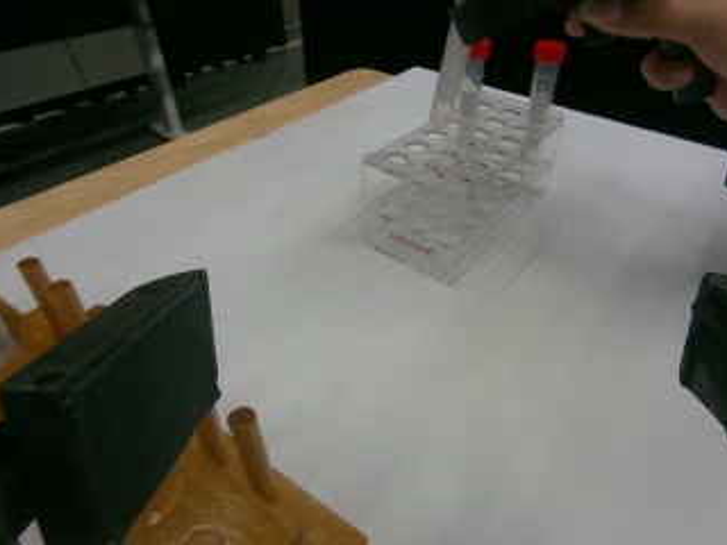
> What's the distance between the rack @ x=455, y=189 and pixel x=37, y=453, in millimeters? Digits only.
266
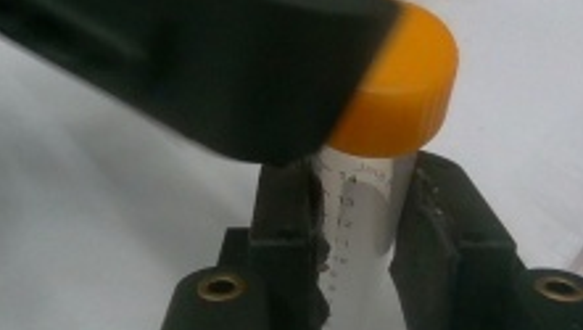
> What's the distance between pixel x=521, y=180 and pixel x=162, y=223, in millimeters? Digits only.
163
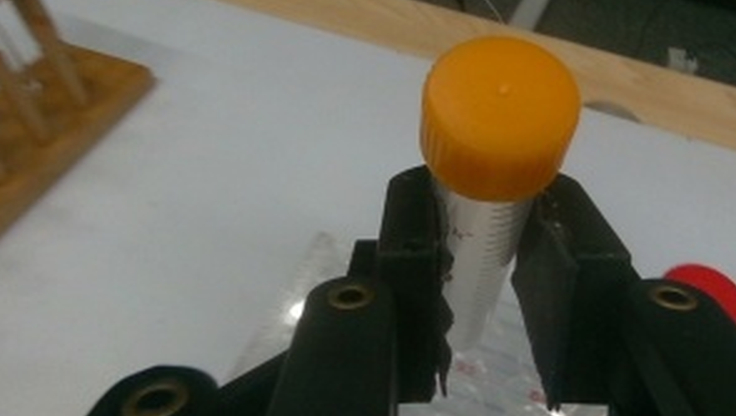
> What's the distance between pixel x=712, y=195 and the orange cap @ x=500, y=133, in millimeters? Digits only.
302
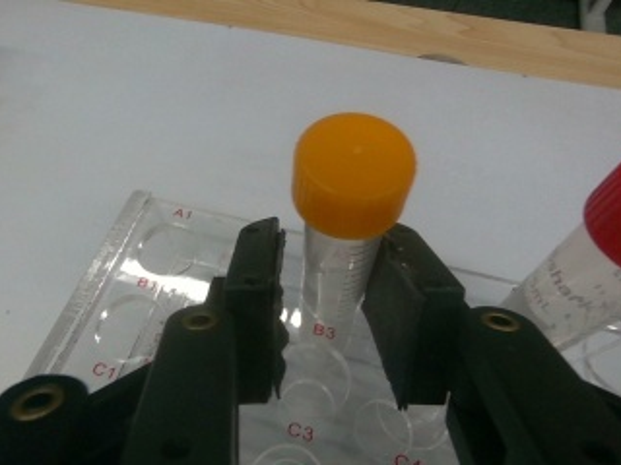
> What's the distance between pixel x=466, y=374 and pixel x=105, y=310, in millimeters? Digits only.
86
